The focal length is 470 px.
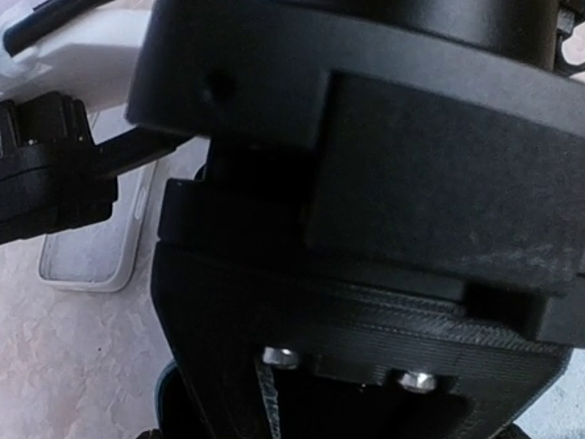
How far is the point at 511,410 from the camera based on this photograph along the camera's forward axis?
6.3 centimetres

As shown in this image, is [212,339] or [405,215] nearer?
[405,215]

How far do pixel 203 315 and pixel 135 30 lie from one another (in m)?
0.044

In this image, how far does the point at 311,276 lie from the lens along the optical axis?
0.061 m

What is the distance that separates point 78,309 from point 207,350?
0.229m

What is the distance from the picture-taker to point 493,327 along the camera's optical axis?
0.060 meters

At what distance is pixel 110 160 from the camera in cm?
8.8

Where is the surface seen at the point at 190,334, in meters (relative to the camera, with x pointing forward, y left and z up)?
(0.065, 0.015, -0.017)

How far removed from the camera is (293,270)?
2.41 inches

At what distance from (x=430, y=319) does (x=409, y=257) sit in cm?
2.1

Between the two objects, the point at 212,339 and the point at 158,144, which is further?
the point at 158,144

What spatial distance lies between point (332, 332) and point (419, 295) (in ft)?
0.042

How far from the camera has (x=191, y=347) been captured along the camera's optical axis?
0.066 m

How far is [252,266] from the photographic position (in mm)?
62

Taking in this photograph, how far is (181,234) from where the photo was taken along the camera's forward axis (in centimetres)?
6.2

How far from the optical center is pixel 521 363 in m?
0.060

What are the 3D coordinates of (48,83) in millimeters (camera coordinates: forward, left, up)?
(75, 45, 25)

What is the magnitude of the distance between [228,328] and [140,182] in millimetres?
241

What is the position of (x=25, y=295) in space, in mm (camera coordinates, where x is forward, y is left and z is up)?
(278, 181, -51)

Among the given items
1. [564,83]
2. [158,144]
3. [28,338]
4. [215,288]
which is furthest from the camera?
[28,338]

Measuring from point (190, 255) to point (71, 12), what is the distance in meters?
0.043

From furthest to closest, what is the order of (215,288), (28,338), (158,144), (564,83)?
1. (28,338)
2. (158,144)
3. (215,288)
4. (564,83)

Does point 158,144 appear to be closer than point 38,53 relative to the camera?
No
